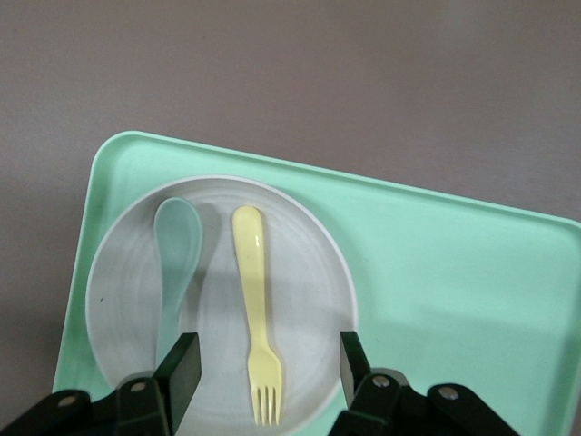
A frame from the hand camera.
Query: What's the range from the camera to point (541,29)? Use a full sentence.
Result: The z-distance from the camera to point (541,29) is 245mm.
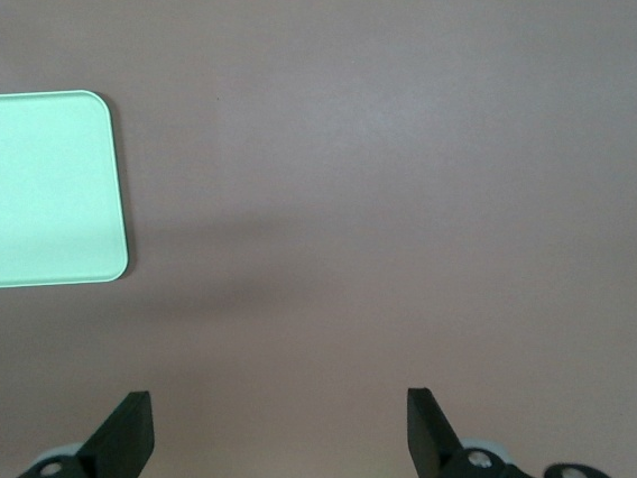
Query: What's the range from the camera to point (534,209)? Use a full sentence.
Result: The z-distance from the camera to point (534,209) is 632mm.
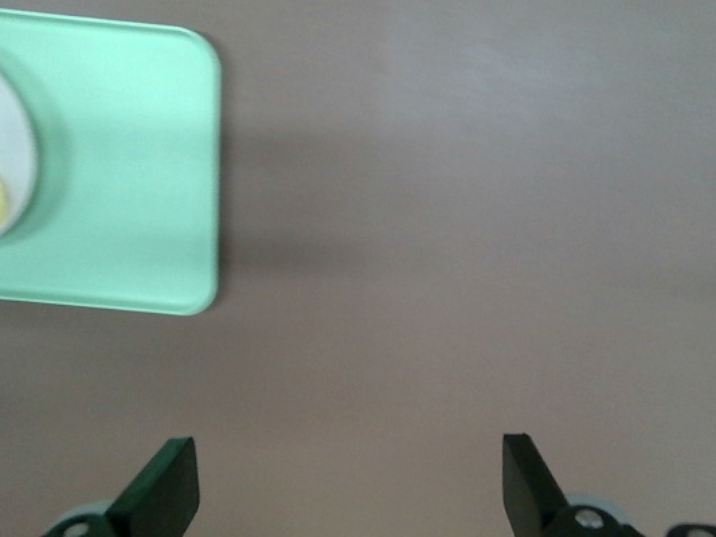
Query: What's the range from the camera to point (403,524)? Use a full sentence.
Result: The z-distance from the camera to point (403,524) is 602mm.
